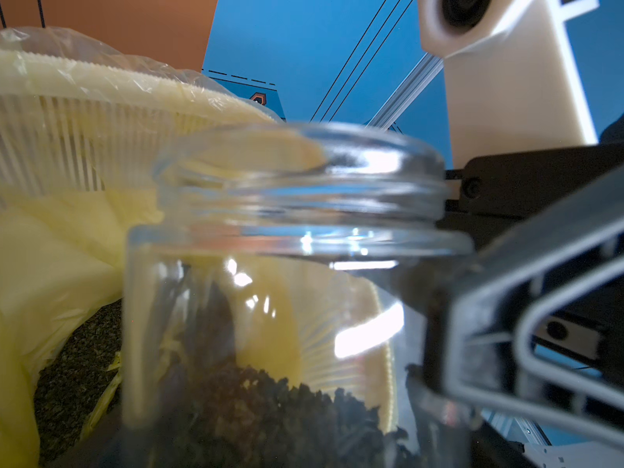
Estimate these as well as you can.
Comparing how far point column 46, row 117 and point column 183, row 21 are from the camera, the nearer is point column 46, row 117.
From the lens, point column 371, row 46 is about 587 millimetres away.
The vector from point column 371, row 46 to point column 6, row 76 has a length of 633 millimetres.
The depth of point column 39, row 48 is 127 millimetres.
